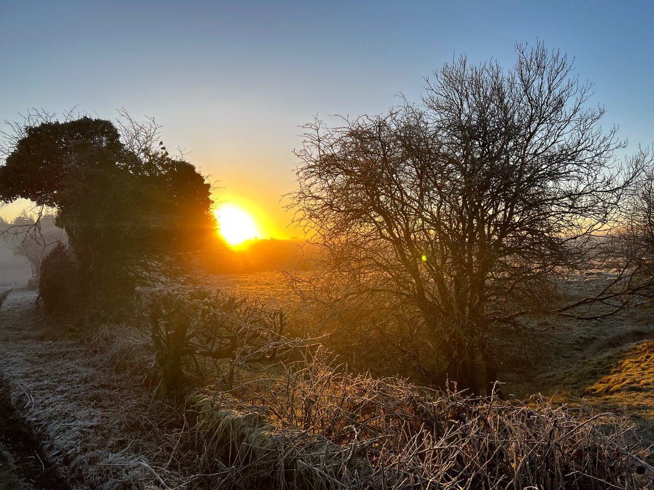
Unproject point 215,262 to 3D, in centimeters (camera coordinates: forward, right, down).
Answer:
(2728, -793, 122)

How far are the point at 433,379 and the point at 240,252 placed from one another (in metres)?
28.6

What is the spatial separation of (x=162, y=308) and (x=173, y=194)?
37.2ft

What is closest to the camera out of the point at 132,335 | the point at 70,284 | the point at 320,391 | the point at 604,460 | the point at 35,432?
the point at 604,460

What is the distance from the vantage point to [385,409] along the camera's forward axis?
399 centimetres

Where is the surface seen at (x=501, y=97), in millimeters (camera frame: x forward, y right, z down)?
(8977, 4089, -3464)

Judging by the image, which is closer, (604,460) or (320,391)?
(604,460)

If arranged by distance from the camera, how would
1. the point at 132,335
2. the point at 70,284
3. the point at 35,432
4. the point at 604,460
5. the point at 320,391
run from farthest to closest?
the point at 70,284 → the point at 132,335 → the point at 35,432 → the point at 320,391 → the point at 604,460

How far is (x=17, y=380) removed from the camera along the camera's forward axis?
773 centimetres

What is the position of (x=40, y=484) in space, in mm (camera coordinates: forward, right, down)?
(4723, -3534, 2957)

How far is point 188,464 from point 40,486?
1.87 m

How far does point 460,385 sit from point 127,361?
7.60 m

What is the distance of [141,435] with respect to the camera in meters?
5.44

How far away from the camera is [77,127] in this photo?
1532cm

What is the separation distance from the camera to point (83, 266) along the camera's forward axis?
15523 millimetres

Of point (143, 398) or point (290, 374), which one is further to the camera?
point (143, 398)

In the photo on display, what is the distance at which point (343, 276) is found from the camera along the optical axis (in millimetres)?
9367

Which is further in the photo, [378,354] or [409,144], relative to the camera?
[378,354]

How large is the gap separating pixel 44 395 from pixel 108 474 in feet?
11.1

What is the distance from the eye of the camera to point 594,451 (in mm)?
2979

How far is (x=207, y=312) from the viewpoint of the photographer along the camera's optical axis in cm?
639

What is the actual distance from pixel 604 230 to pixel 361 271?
5465mm

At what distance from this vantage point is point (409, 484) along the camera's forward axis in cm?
279
